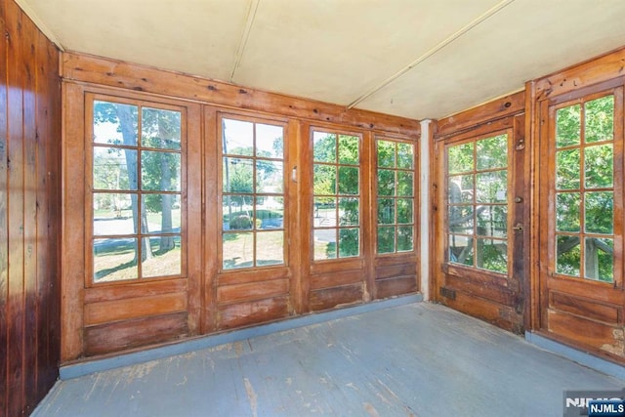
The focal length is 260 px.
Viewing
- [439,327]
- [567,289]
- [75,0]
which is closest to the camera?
[75,0]

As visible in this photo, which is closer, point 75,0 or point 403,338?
point 75,0

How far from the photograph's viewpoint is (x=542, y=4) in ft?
4.91

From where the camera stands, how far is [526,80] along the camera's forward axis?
2.42 meters

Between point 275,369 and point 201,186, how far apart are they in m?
1.66

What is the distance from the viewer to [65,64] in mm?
1953

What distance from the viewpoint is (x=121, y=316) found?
210 cm

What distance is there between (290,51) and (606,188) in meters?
2.64

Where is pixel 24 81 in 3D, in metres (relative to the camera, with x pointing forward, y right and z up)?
(1.54, -1.69, 0.74)

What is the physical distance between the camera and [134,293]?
2.14 metres

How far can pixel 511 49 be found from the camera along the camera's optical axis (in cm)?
193

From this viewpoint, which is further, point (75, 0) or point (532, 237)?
point (532, 237)

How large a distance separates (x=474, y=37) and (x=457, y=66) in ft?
1.28

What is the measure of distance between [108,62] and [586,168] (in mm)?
3918

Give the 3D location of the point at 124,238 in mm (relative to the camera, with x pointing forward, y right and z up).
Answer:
(2133, -1531, -247)

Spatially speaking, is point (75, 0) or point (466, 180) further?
point (466, 180)

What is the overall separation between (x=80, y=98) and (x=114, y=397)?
84.9 inches

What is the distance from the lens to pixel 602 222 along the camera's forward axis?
2.05 m

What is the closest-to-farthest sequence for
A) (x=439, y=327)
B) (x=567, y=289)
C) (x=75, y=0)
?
(x=75, y=0) → (x=567, y=289) → (x=439, y=327)

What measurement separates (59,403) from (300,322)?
1837 millimetres

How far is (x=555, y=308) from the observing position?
228 cm

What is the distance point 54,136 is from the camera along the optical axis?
1863mm

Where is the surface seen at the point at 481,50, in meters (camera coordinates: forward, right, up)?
(1.93, 1.25, 1.17)
